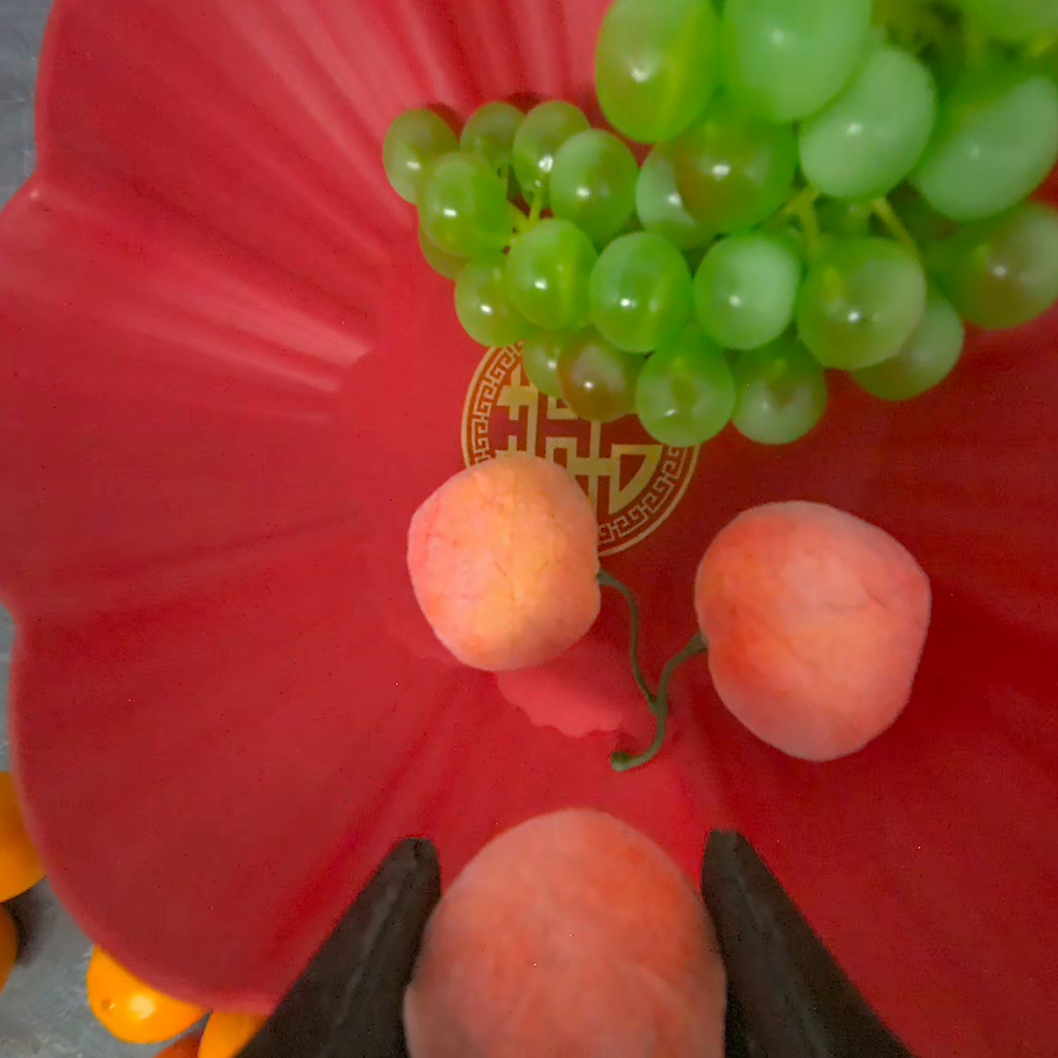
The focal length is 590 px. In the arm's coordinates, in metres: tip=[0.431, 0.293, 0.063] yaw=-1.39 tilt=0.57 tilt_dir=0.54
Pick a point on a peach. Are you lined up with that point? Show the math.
Peach: at (565, 962)
Spot straight below the gripper: (571, 865)
Offset right in the picture ≈ 0.004 m
Offset up in the picture ≈ -0.001 m
Picture right, in the arm's axes = (cos(yaw), sin(yaw)) = (cos(-1.39), sin(-1.39)) = (0.180, -0.984)
Picture up, in the arm's axes = (-sin(yaw), cos(yaw)) = (0.984, 0.180)
Move = offset right × picture right + offset up × picture up = 0.004 × (0.180, -0.984) + (-0.001) × (0.984, 0.180) = (0.000, -0.004) m
New position = tip + move = (0.431, 0.293) + (0.000, -0.004) = (0.431, 0.289) m
Distance to move = √(0.000² + (-0.004)²) = 0.004 m
Lined up (within 0.02 m)? 0.004 < 0.02, so yes
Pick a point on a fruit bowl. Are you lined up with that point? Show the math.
Fruit bowl: at (199, 459)
Spot straight below the gripper: (571, 865)
Offset right in the picture ≈ -0.100 m
Offset up in the picture ≈ 0.068 m
Picture right, in the arm's axes = (cos(yaw), sin(yaw)) = (cos(-1.39), sin(-1.39)) = (0.180, -0.984)
Picture up, in the arm's axes = (-sin(yaw), cos(yaw)) = (0.984, 0.180)
Move = offset right × picture right + offset up × picture up = -0.100 × (0.180, -0.984) + 0.068 × (0.984, 0.180) = (0.049, 0.111) m
New position = tip + move = (0.431, 0.293) + (0.049, 0.111) = (0.480, 0.404) m
Distance to move = √(0.049² + 0.111²) = 0.121 m
Lined up (within 0.02 m)? 0.121 ≥ 0.02, so no
